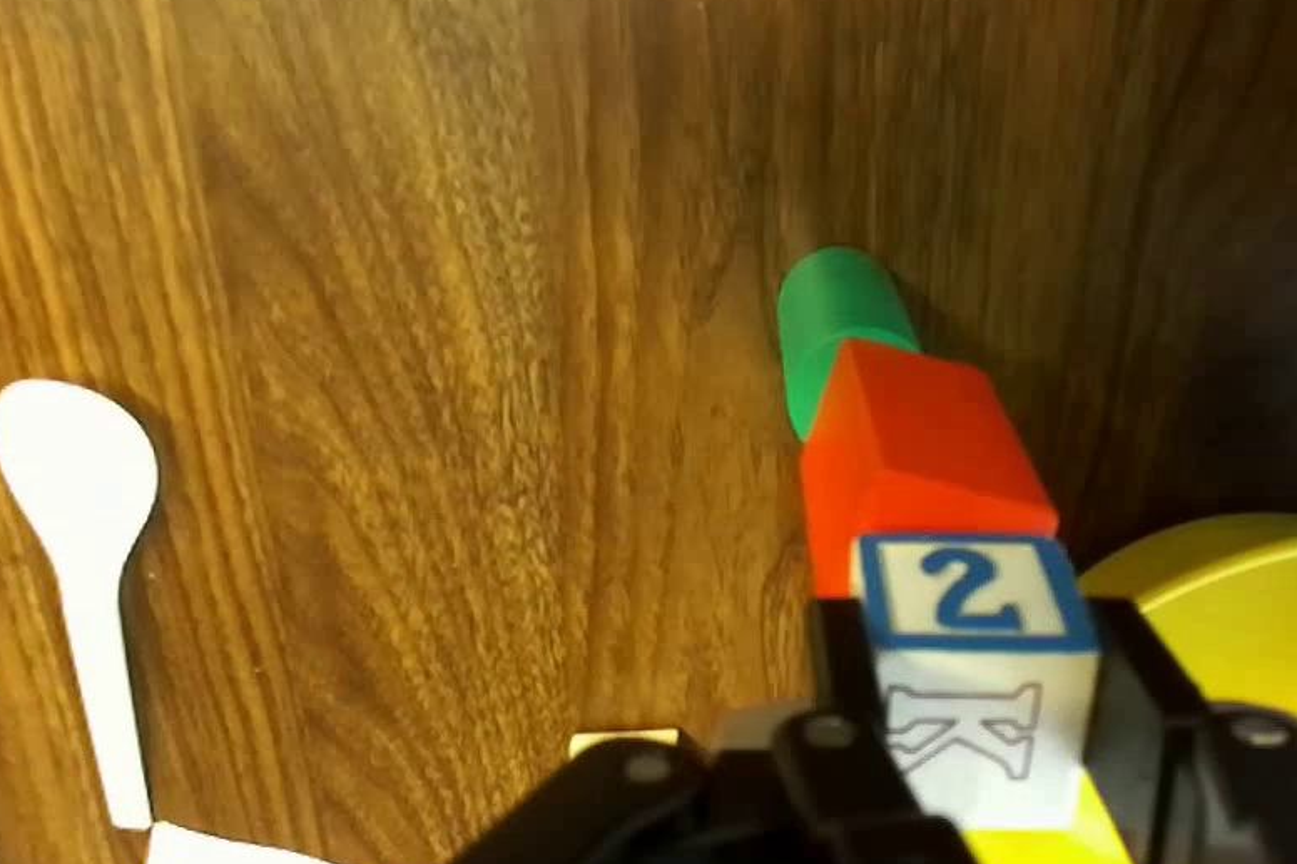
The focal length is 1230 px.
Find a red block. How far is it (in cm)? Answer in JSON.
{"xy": [918, 468], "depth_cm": 18.6}
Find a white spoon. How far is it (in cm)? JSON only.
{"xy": [72, 443], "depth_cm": 29.7}
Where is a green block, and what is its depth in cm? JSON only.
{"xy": [838, 304], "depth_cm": 25.9}
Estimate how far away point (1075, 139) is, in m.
0.274
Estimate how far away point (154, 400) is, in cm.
30.1
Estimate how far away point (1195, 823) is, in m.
0.127
